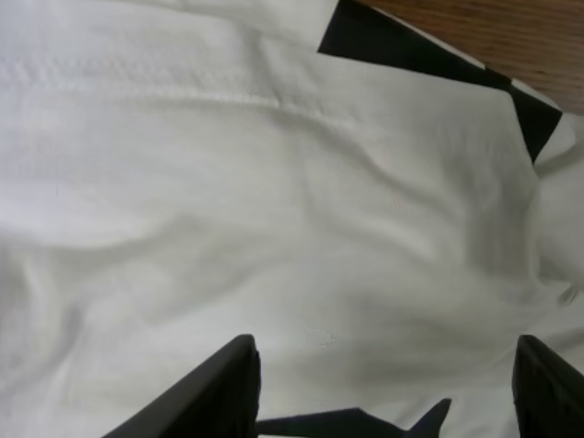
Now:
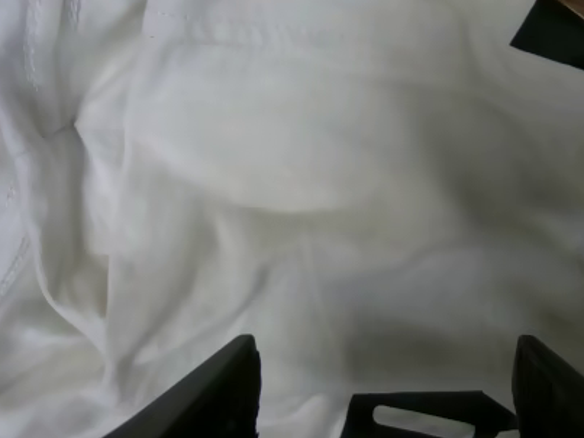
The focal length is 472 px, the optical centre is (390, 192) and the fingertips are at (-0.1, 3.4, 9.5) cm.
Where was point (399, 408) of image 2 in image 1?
[281, 435]
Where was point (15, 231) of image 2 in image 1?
out of view
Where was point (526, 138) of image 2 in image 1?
[345, 144]
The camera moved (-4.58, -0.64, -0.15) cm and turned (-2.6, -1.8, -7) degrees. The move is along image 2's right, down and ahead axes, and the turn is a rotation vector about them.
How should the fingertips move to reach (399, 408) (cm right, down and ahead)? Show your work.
In image 1: (281, 435)
Lens distortion: small
Without the rotation = (281, 435) rotated by (2.6, 1.8, 7) degrees = (272, 393)
Parallax in x = 272 - 399 = -127 px
Pixels from centre = 272 - 390 = -118 px
Depth = (focal length * move right - pixels from centre * move ahead) / parallax = (472 * (-4.58) - (-118) * (-0.15)) / (-127) = (-2161.76 - 17.7) / (-127) = -2179.46 / (-127) = 17.2 cm
Right of the camera = (x - centre x) * depth / focal length = (399 - 390) * 17.2 / 472 = 0.3 cm
Down from the camera = (y - centre y) * depth / focal length = (408 - 192) * 17.2 / 472 = 7.9 cm
Offset = (right, down, depth) - fingertips = (0.3, 7.9, 17.2) - (-0.1, 3.4, 9.5) = (0.4, 4.5, 7.7) cm
Would closing now pinch that exact spot? no
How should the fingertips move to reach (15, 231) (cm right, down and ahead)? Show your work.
In image 1: out of view, so can't triangulate
Estimated depth: about 13.4 cm
Right of the camera: about -10.8 cm
Down from the camera: about 1.1 cm
Offset = (right, down, depth) - fingertips = (-10.8, 1.1, 13.4) - (-0.1, 3.4, 9.5) = (-10.7, -2.3, 3.9) cm
Would closing now pinch that exact spot? no
